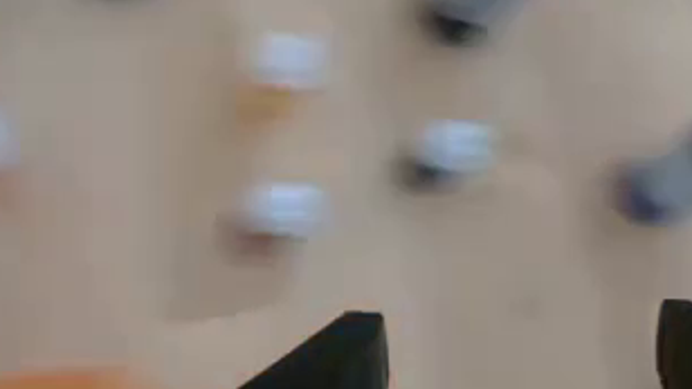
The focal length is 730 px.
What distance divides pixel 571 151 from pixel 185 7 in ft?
0.61

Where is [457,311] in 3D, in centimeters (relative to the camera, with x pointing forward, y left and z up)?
(29.8, -4.7, -4.9)

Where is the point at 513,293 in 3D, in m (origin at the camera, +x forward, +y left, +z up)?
(0.309, -0.073, -0.043)

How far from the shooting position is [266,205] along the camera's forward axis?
280 millimetres

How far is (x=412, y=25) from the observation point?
340 mm

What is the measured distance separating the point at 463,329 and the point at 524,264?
0.04m

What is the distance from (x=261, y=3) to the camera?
0.32 meters

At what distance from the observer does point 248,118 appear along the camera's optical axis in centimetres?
30.0

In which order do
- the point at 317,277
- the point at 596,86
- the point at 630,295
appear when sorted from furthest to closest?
the point at 596,86 → the point at 630,295 → the point at 317,277

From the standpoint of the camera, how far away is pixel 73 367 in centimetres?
25.1

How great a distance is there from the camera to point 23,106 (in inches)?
10.82

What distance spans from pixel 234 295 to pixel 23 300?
0.221 feet

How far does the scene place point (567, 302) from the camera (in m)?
0.32

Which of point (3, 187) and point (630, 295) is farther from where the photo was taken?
point (630, 295)

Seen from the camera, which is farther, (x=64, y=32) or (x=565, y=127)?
(x=565, y=127)

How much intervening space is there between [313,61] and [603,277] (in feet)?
0.54

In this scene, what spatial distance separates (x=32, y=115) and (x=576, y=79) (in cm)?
24.5

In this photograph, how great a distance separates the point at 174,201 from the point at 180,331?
4.8cm

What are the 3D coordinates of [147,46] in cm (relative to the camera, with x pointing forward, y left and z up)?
(29.7, 7.6, 5.8)

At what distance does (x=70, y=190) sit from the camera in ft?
0.89

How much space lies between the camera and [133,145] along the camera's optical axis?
0.924ft

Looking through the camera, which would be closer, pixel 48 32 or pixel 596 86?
pixel 48 32

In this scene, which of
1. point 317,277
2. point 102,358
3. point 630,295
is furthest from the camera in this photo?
point 630,295
